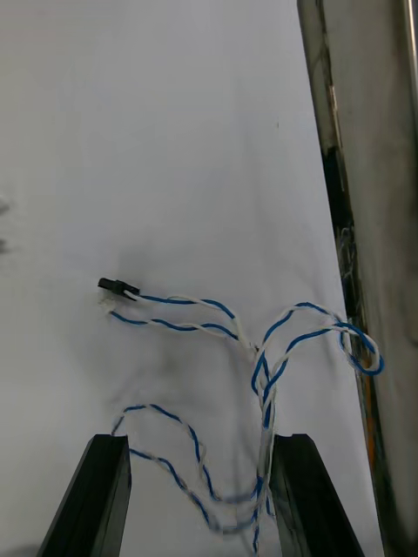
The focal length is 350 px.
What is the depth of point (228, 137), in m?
0.109
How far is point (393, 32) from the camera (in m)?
0.079
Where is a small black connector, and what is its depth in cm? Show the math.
Position in the image: (115, 287)
Endpoints: (98, 281), (139, 295)
Size in the image = √((139 − 98)² + (295 − 281)²) = 43 px
Physical size ≈ 1.4 cm
Distance = focal length × physical size / size in the image = 350 × 1.4 / 43 = 11.4 cm
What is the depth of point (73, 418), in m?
0.131
